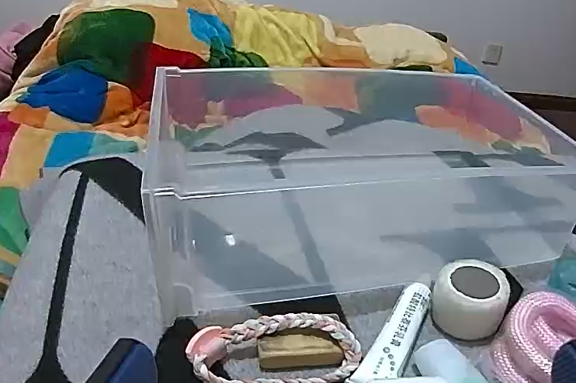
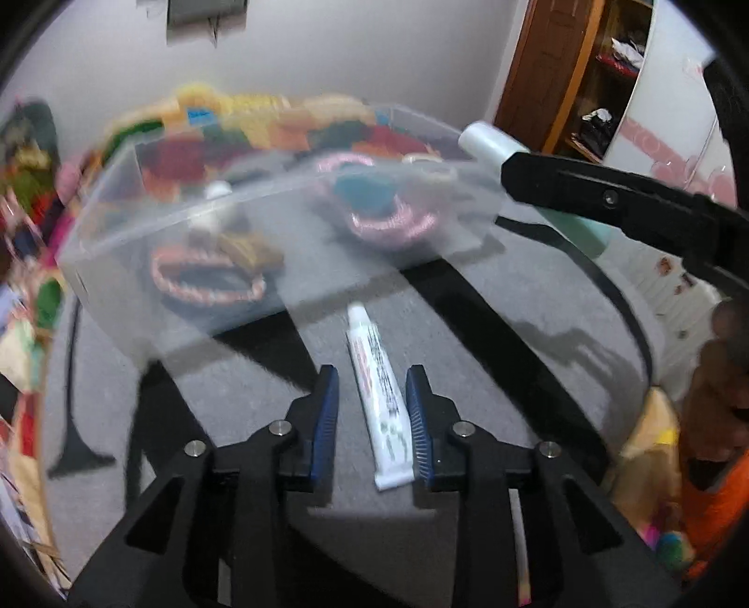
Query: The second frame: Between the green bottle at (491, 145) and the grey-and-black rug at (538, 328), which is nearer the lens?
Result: the green bottle
